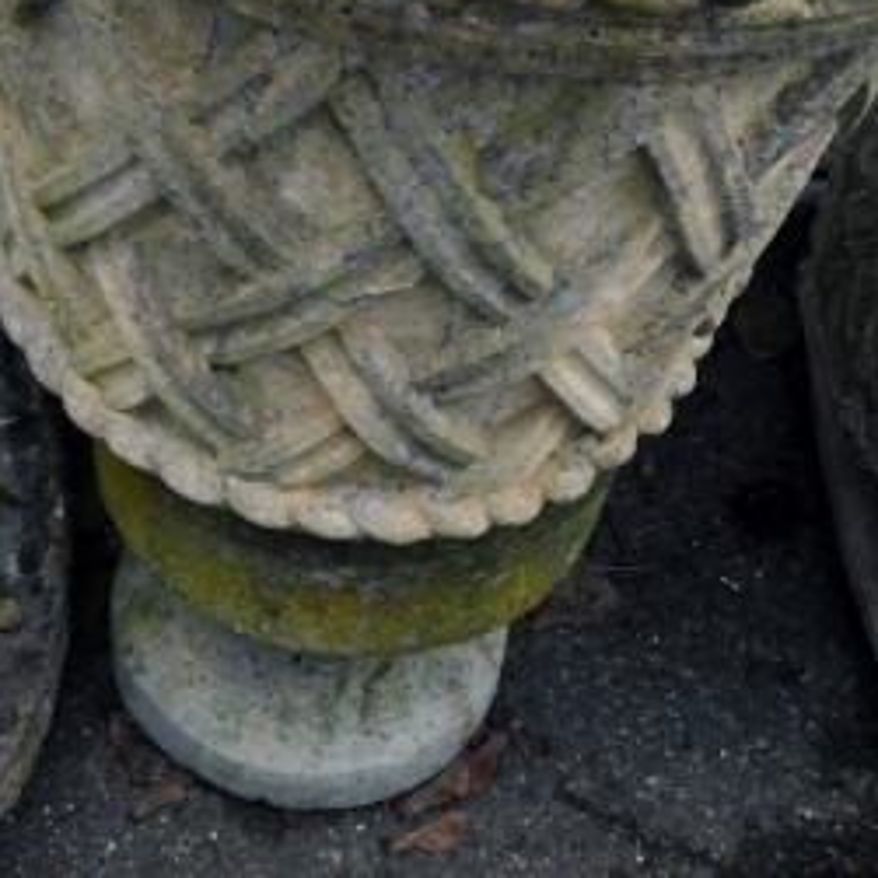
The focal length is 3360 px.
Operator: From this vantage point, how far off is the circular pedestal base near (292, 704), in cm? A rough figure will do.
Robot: 170cm.
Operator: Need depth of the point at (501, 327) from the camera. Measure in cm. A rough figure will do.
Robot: 136cm.
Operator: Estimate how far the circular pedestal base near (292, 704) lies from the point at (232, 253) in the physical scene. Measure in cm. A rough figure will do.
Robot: 43cm.
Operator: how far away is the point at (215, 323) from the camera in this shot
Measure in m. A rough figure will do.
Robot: 1.38m.
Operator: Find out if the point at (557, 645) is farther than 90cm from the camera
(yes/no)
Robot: Yes.
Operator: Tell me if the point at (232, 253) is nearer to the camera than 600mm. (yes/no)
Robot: No.
